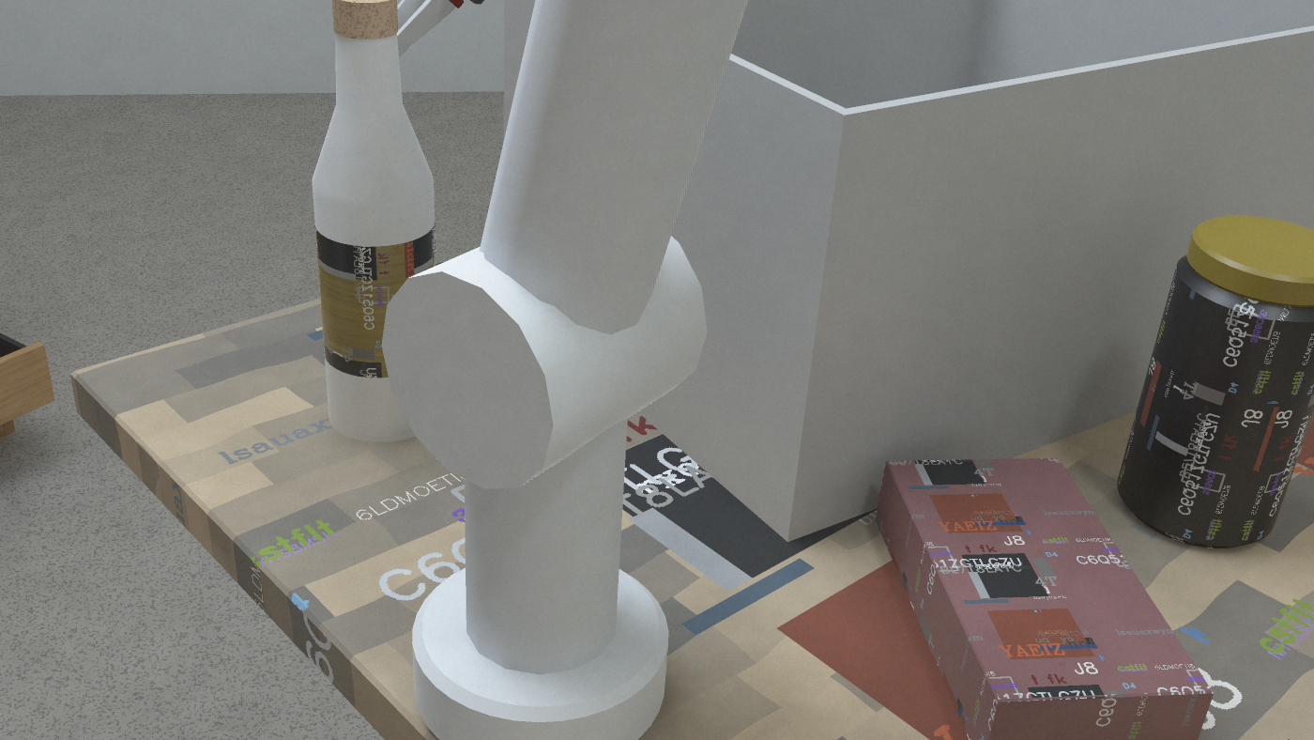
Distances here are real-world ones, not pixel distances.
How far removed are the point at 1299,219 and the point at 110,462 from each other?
1.636 metres

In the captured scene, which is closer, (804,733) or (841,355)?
(804,733)

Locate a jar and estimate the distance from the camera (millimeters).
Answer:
[1226, 386], 642 millimeters

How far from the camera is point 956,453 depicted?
28.39 inches

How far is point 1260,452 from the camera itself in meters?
0.655

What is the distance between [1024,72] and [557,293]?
2.127 ft

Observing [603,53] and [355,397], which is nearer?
[603,53]

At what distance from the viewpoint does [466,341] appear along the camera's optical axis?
0.453m

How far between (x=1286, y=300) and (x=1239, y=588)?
0.475 ft

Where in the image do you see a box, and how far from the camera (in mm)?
[1033, 606], 582 mm

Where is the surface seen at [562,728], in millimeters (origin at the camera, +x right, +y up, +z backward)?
(-36, -136, -519)

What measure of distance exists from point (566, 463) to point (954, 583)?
20.3cm

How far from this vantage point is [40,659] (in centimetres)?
159.2

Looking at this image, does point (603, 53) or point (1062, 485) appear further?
point (1062, 485)

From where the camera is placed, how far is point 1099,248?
70.9 cm

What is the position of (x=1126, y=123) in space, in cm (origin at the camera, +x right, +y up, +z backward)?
(23.2, 12.2, -67.4)

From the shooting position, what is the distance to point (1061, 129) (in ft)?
2.126

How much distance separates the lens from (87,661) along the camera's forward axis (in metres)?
1.594

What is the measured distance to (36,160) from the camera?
2.878 meters
